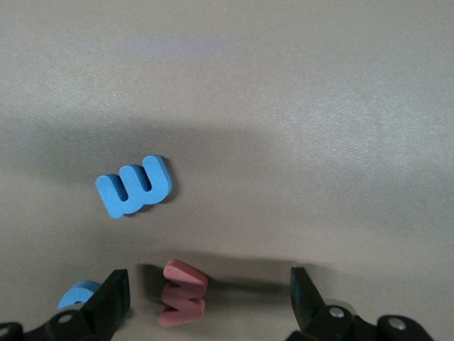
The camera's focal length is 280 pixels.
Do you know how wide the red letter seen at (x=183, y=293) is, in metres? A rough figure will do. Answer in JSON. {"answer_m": 0.02}
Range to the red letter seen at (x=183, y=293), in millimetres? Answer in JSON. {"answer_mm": 148}
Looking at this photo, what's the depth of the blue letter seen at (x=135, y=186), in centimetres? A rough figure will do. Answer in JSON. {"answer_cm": 14}
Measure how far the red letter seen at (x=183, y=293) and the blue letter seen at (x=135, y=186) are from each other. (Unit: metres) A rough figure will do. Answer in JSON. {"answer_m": 0.06}
